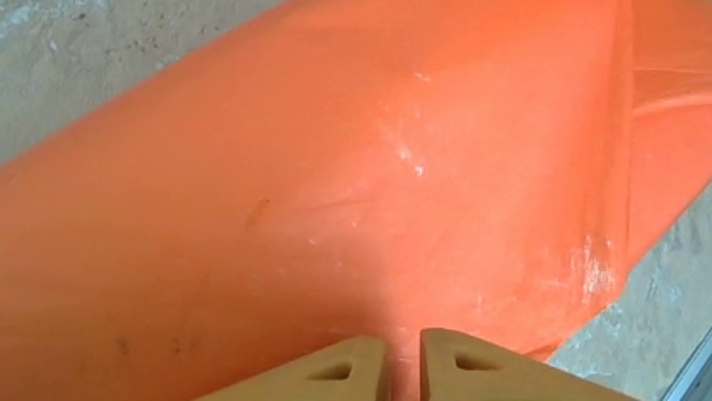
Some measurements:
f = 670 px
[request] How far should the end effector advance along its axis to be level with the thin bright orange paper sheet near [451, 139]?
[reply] ~2 cm
